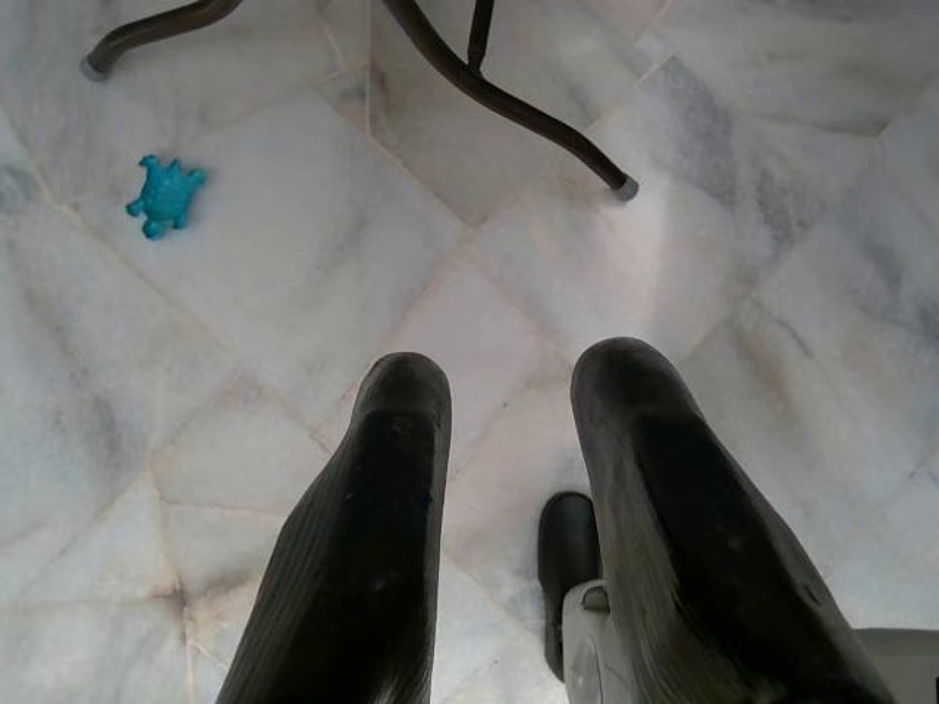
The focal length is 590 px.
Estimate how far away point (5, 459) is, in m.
0.633
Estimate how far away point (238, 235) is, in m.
0.671
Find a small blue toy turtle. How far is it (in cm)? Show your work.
Pixel: (165, 195)
Edges: (145, 238), (177, 159)
Apparent size = √((177 - 145)² + (238 - 159)²) = 85 px
Real size ≈ 9.7 cm
Distance = focal length × real size / apparent size = 590 × 9.7 / 85 = 67.3 cm
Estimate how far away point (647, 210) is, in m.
0.703
